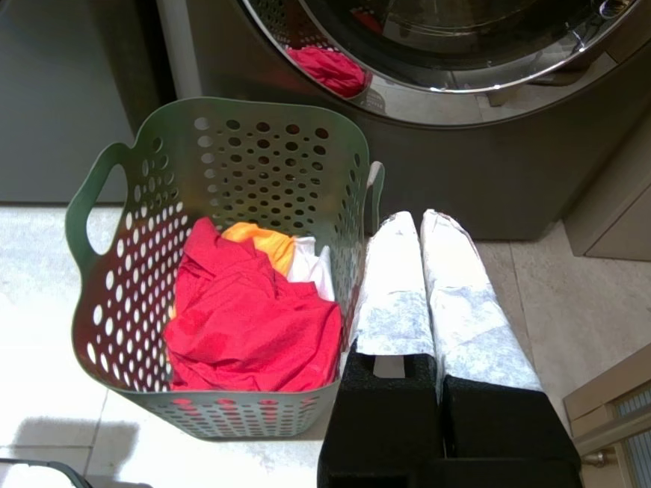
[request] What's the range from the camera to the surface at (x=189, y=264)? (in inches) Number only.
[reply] 28.6
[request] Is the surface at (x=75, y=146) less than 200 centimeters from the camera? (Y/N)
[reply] Y
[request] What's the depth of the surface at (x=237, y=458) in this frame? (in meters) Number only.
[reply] 0.673
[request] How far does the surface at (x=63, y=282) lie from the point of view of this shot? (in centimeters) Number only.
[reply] 80.6
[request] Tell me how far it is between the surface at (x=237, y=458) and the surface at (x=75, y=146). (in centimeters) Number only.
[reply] 51.5
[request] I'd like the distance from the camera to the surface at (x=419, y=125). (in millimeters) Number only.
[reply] 650
